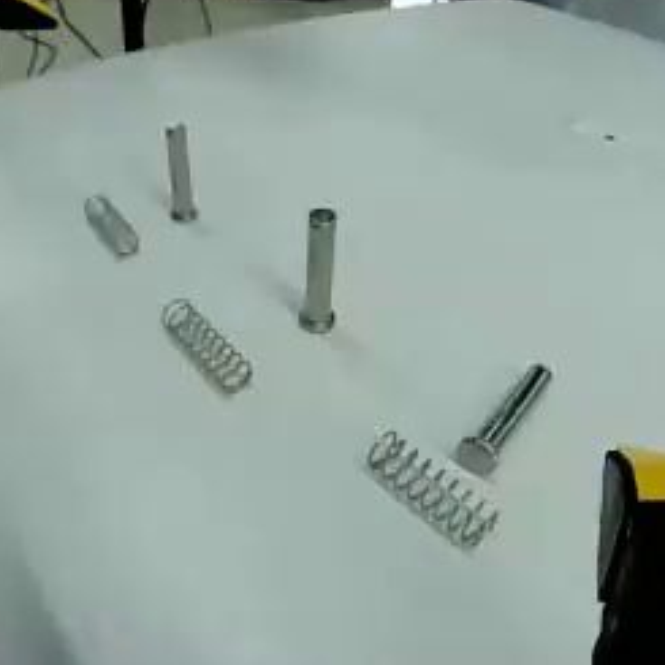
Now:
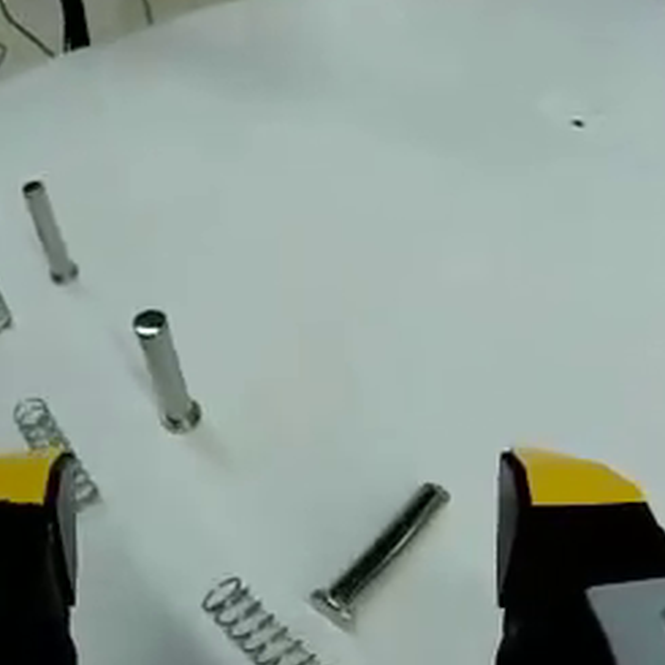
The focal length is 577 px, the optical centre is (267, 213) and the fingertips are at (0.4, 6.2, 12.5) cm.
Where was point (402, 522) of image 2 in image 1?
[520, 393]
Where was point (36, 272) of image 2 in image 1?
[156, 213]
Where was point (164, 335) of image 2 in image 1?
[331, 230]
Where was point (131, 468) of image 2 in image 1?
[279, 357]
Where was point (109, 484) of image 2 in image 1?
[260, 369]
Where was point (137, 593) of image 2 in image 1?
[302, 451]
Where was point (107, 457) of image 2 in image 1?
[255, 348]
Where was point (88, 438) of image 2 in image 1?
[237, 334]
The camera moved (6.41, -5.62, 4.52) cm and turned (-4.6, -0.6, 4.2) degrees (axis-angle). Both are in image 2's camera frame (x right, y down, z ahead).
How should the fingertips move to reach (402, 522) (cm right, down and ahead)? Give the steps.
Same point in image 1: (520, 393)
Lens distortion: too large to triangulate
Estimated depth ≈ 17.1 cm
Right of the camera ≈ 4.6 cm
Down from the camera ≈ 10.5 cm
Offset = (right, down, depth) − fingertips = (4.6, 10.5, 17.1) − (0.4, 6.2, 12.5) = (4.2, 4.3, 4.6) cm
If I closed now, would that point be between the fingertips? no
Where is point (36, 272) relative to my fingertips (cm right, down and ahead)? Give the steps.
Same point in image 1: (156, 213)
Lens distortion: too large to triangulate
Estimated depth ≈ 30.7 cm
Right of the camera ≈ -13.1 cm
Down from the camera ≈ 3.4 cm
Offset = (right, down, depth) − fingertips = (-13.1, 3.4, 30.7) − (0.4, 6.2, 12.5) = (-13.5, -2.8, 18.2) cm
If I closed now, would that point be between the fingertips? no
